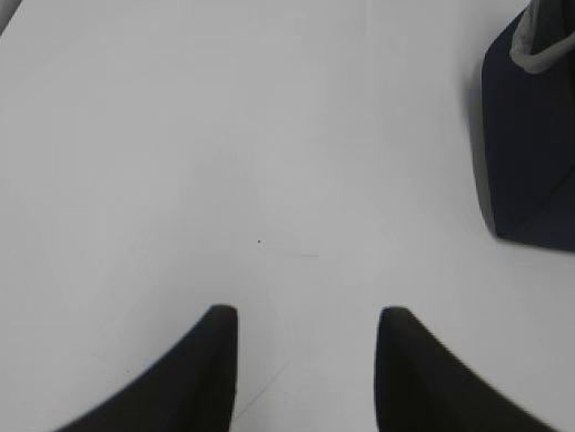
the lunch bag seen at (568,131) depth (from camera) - 14.3 in
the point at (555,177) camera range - 14.6 in
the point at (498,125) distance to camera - 18.9 in
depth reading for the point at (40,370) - 14.4 in
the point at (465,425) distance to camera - 2.9 in
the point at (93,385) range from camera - 14.2 in
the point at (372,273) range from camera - 16.4 in
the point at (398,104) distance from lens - 21.2 in
